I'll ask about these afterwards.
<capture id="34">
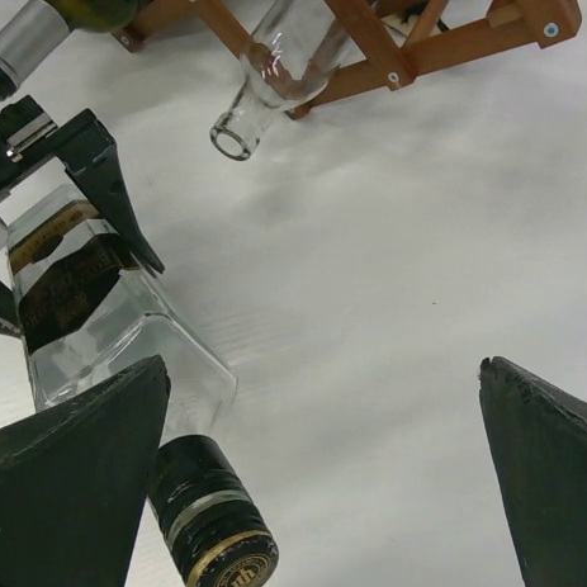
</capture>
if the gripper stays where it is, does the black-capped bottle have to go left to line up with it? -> nope
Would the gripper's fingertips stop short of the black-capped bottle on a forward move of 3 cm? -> yep
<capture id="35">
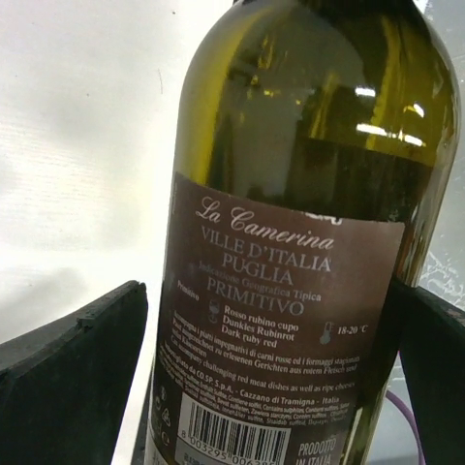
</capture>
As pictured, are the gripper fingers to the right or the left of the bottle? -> left
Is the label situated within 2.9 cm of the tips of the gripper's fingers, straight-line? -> nope
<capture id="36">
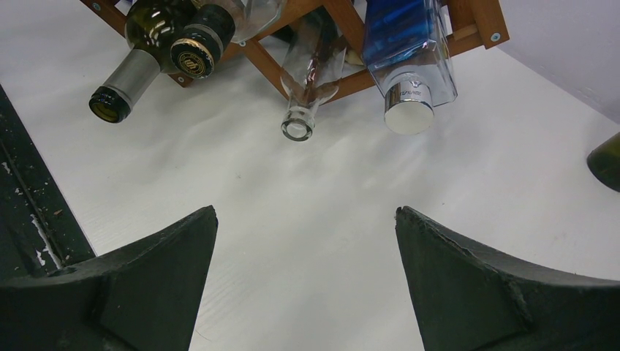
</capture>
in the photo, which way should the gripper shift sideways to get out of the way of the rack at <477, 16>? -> left
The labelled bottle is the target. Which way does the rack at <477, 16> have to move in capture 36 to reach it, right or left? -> left
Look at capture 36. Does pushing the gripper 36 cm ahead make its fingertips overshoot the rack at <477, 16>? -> yep
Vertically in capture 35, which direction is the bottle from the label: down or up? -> up
